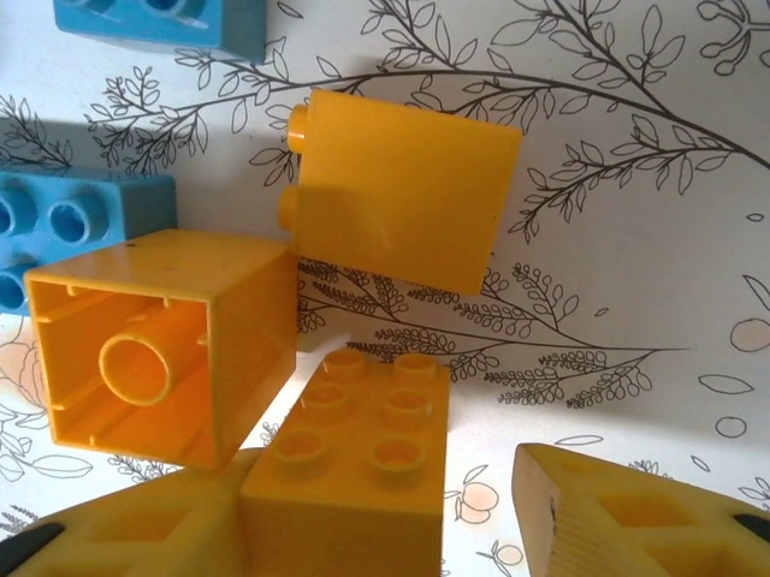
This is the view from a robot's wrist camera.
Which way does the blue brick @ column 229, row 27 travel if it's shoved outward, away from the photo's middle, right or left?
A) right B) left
B
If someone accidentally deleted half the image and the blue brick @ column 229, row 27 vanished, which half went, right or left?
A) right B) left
B
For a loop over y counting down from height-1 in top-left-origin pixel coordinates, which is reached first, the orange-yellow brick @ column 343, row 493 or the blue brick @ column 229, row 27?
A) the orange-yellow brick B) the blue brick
A
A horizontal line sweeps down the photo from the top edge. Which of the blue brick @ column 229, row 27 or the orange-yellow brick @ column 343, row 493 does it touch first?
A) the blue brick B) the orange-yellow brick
A
